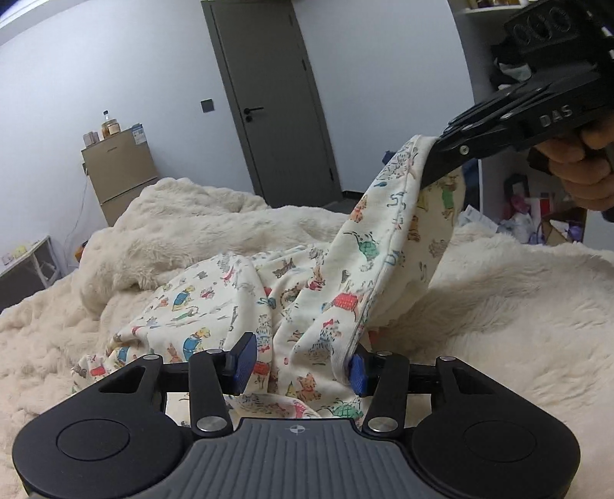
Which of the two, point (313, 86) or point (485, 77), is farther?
point (313, 86)

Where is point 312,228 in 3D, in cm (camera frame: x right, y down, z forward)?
(2.6, -7.6, 50.9)

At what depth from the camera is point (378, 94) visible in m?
1.563

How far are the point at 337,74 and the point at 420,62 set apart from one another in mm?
698

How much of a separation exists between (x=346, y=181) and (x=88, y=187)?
6.542 feet

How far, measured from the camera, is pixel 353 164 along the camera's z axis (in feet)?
6.990

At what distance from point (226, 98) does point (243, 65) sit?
29.6 cm

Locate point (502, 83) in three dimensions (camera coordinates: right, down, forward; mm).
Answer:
(854, -779, 762)

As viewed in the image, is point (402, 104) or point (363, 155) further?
point (363, 155)

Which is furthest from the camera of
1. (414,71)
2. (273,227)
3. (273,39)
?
(273,39)

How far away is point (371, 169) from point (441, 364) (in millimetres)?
2138

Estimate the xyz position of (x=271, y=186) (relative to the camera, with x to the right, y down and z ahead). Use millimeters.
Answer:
(-206, -652, 2143)

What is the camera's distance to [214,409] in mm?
66

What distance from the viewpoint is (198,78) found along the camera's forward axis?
1594 mm

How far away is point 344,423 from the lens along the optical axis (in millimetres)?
64

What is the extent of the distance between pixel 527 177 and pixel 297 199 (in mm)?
1751

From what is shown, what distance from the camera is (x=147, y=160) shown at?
54.20 inches

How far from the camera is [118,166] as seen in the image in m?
1.279

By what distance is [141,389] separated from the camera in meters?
0.071

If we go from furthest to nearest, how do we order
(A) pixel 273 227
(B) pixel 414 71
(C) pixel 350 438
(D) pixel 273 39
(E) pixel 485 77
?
(D) pixel 273 39 > (B) pixel 414 71 > (E) pixel 485 77 > (A) pixel 273 227 > (C) pixel 350 438

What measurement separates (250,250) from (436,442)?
41.9 cm

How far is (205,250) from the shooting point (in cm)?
44.1

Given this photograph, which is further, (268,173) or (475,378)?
(268,173)
